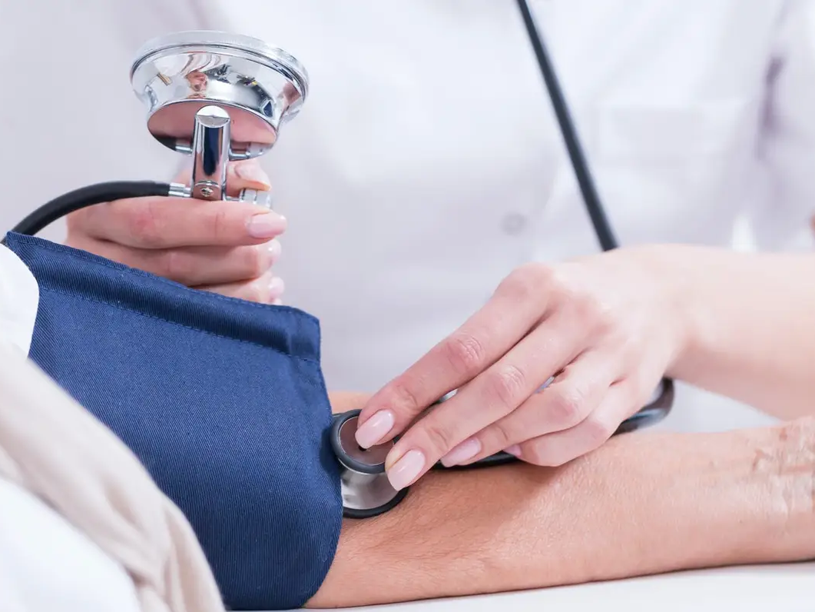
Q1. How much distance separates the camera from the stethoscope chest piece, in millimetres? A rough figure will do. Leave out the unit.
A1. 665

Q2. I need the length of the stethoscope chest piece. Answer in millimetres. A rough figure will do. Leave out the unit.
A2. 45

